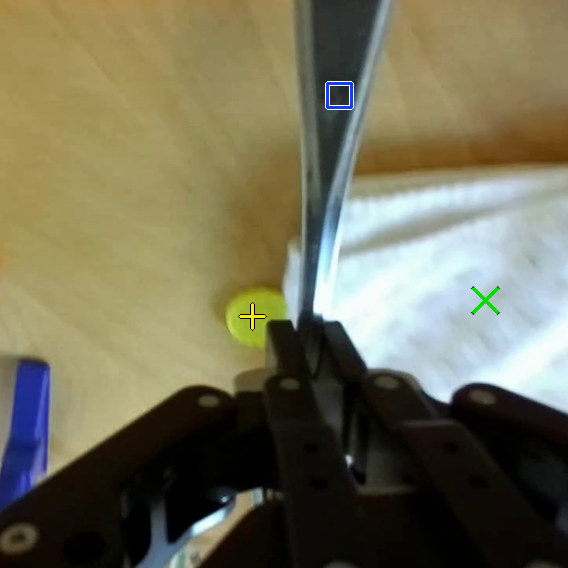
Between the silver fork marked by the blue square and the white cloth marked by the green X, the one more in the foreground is the silver fork.
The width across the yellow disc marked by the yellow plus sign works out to 2.7 cm.
